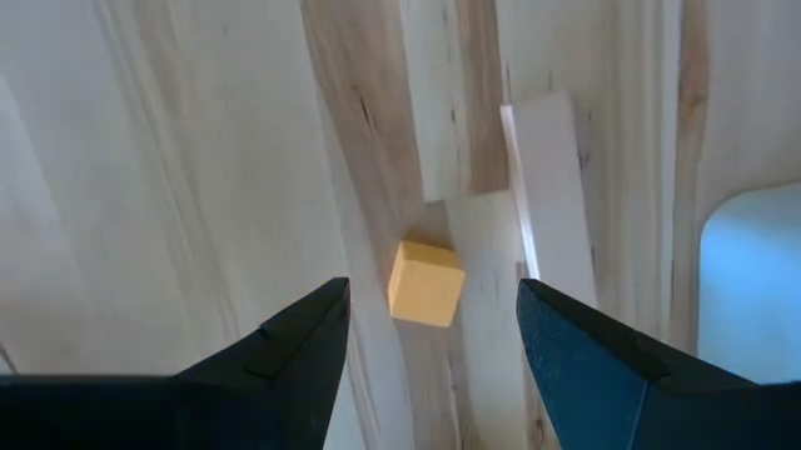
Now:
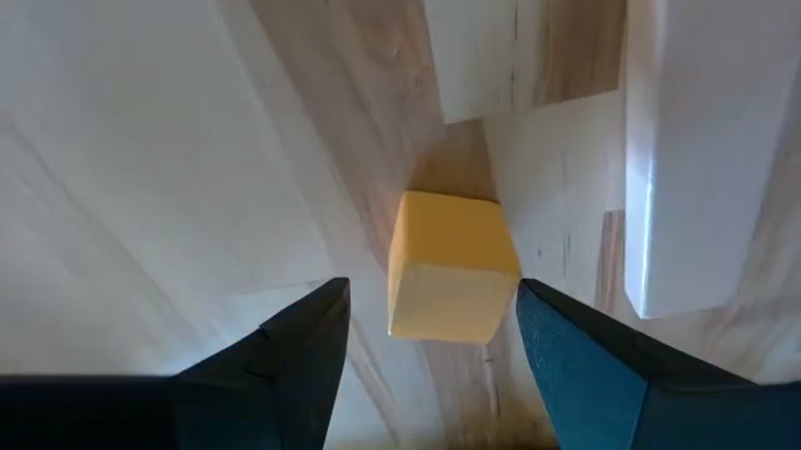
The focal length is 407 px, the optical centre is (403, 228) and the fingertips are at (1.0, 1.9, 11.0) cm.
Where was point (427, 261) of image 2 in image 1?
[416, 259]
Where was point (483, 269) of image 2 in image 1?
[447, 267]
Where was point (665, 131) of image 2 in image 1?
[534, 201]
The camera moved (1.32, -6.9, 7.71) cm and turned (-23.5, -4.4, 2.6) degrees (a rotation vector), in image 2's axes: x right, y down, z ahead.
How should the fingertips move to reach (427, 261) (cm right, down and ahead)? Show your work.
Same point in image 1: (416, 259)
Lens distortion: small
Without the rotation = (416, 259) rotated by (23.5, 4.4, -2.6) degrees = (447, 85)
Shift in y = 85 − 261 = -176 px
Pixels from centre = 85 − 228 = -143 px
Depth = (focal length × move down − pixels from centre × move ahead) / shift = (407 × (-6.9) − (-143) × 7.71) / (-176) = (-2808.3 − (-1102.53)) / (-176) = -1705.77 / (-176) = 9.7 cm
Right of the camera = (x − centre x) × depth / focal length = (427 − 403) × 9.7 / 407 = 0.6 cm
Down from the camera = (y − centre y) × depth / focal length = (261 − 228) × 9.7 / 407 = 0.8 cm
Offset = (right, down, depth) − fingertips = (0.6, 0.8, 9.7) − (1.0, 1.9, 11.0) = (-0.4, -1.1, -1.3) cm
Is that point where the fingertips would close? maybe
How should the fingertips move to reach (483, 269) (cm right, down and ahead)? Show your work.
Same point in image 1: (447, 267)
Lens distortion: small
Without the rotation = (447, 267) rotated by (23.5, 4.4, -2.6) degrees = (480, 92)
Shift in y = 92 − 269 = -177 px
Pixels from centre = 92 − 228 = -136 px
Depth = (focal length × move down − pixels from centre × move ahead) / shift = (407 × (-6.9) − (-136) × 7.71) / (-177) = (-2808.3 − (-1048.56)) / (-177) = -1759.74 / (-177) = 9.9 cm
Right of the camera = (x − centre x) × depth / focal length = (483 − 403) × 9.9 / 407 = 1.9 cm
Down from the camera = (y − centre y) × depth / focal length = (269 − 228) × 9.9 / 407 = 1.0 cm
Offset = (right, down, depth) − fingertips = (1.9, 1.0, 9.9) − (1.0, 1.9, 11.0) = (0.9, -0.9, -1.1) cm
Is that point where the fingertips would close? maybe
